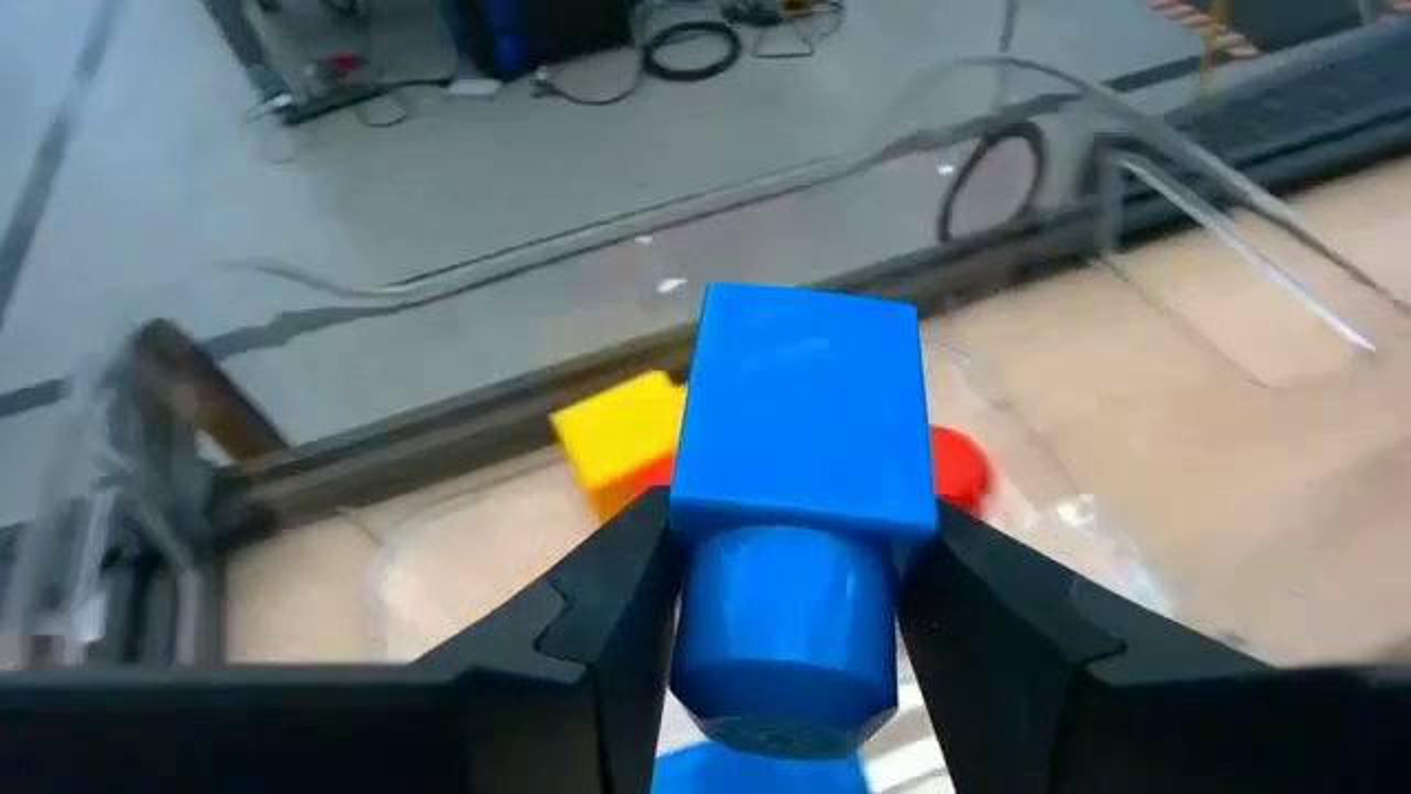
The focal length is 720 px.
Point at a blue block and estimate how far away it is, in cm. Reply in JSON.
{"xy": [801, 484], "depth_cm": 8.9}
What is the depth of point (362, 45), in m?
2.309
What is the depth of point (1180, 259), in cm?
29.3
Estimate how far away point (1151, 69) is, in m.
1.888
